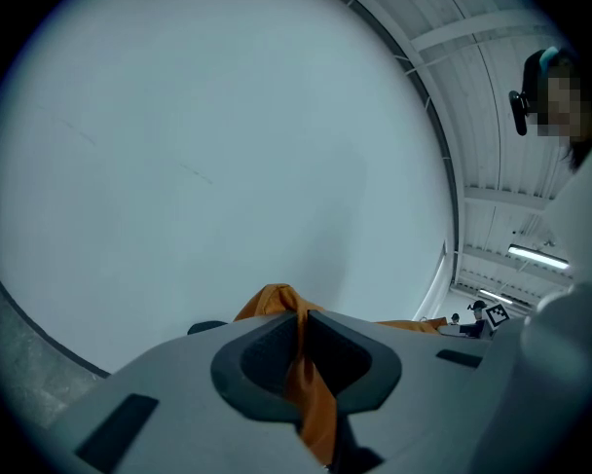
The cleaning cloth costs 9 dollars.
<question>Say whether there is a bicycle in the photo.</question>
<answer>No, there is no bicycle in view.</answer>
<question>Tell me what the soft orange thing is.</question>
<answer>It is a piece of orange cloth.</answer>
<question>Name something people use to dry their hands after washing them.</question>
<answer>A towel</answer>
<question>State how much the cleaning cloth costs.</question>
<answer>9 dollars</answer>
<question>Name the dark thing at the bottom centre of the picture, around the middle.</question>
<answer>The gripper's dark jaws</answer>
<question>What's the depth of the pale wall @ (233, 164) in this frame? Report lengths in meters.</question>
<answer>0.354</answer>
